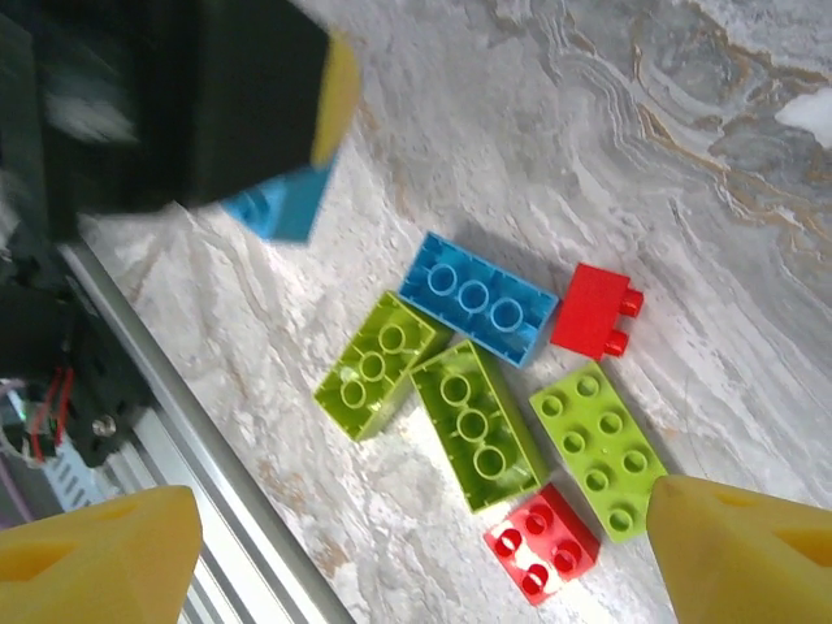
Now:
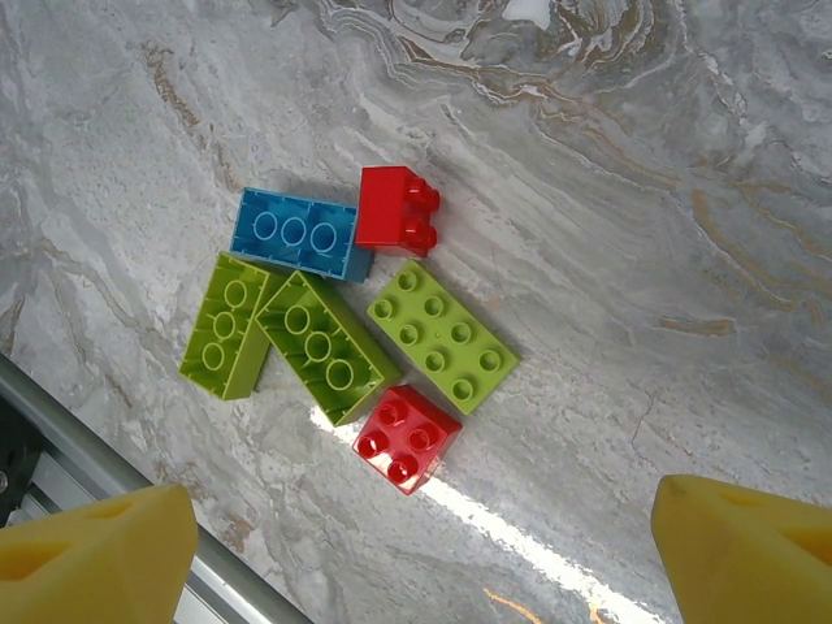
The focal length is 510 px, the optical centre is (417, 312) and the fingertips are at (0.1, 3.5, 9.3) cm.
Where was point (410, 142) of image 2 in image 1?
[620, 228]
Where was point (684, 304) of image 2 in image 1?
out of view
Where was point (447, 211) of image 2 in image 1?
[645, 318]
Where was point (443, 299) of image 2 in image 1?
[623, 419]
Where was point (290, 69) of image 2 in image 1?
[498, 102]
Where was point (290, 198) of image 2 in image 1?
[477, 259]
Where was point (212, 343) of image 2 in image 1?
[355, 380]
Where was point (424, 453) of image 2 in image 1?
[564, 574]
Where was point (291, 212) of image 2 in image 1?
[474, 273]
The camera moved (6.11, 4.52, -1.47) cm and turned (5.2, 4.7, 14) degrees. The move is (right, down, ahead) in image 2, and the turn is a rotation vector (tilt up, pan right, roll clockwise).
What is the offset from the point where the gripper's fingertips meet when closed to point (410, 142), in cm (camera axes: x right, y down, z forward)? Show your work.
Match in image 1: (620, 228)
Lens distortion: small
With the camera's turn undone = (620, 228) rotated by (-5.2, -4.7, -14) degrees = (551, 237)
Shift in x = 551 − 410 = 141 px
Pixels from centre = 551 − 417 = 134 px
Depth = (focal length × move right − pixels from centre × move ahead) / shift = (510 × 6.11 − 134 × (-1.47)) / 141 = (3116.1 − (-196.98)) / 141 = 3313.08 / 141 = 23.5 cm
Right of the camera = (x − centre x) × depth / focal length = (410 − 417) × 23.5 / 510 = -0.3 cm
Down from the camera = (y − centre y) × depth / focal length = (142 − 312) × 23.5 / 510 = -7.8 cm
From the fingertips = (right, down, depth) − fingertips = (-0.3, -7.8, 23.5) − (0.1, 3.5, 9.3) = (-0.4, -11.3, 14.2) cm
If I closed now, would that point be between the fingertips? no
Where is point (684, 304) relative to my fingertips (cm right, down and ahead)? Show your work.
Match in image 1: out of view, so can't triangulate
Estimated depth ≈ 18.6 cm
Right of the camera = (x − centre x) × depth / focal length = (684 − 417) × 18.6 / 510 = 9.7 cm
Down from the camera = (y − centre y) × depth / focal length = (304 − 312) × 18.6 / 510 = -0.3 cm
From the fingertips = (right, down, depth) − fingertips = (9.7, -0.3, 18.6) − (0.1, 3.5, 9.3) = (9.6, -3.8, 9.3) cm
If I closed now, would that point be between the fingertips? no
